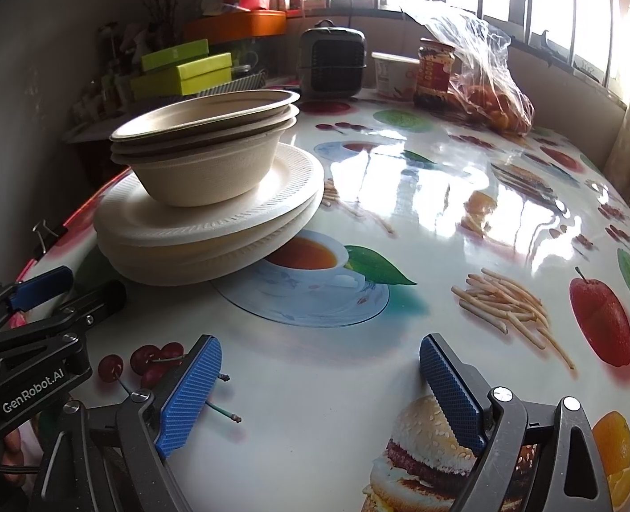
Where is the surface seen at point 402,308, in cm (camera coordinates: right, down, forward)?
(4.4, 2.6, 13.3)

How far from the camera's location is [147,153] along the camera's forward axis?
0.371 feet

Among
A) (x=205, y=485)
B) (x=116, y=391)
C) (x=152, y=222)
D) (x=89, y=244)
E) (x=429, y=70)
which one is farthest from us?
(x=429, y=70)

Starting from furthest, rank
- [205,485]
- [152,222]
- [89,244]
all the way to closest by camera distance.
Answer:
[89,244], [152,222], [205,485]

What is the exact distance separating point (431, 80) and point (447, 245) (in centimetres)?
38.3

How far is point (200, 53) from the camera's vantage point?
435 mm

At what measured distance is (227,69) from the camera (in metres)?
0.506

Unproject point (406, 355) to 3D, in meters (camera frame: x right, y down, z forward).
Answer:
(0.042, 0.045, 0.115)

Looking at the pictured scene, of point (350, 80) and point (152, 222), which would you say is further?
point (350, 80)

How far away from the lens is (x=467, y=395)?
0.067 metres

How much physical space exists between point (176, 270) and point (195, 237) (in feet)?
0.069

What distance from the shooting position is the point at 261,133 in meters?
0.134

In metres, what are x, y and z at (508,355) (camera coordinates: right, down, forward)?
(0.099, 0.050, 0.108)

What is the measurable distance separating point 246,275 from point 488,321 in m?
0.137

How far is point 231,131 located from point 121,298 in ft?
0.375

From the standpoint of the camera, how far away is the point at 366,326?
0.127 metres

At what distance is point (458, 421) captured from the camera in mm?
68

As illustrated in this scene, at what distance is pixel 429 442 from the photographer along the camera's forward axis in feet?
0.277

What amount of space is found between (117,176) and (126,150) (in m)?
0.214

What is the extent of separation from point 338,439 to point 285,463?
0.023 meters

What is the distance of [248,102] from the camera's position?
0.200 metres

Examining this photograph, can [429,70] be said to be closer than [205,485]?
No

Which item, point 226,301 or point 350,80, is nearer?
point 226,301
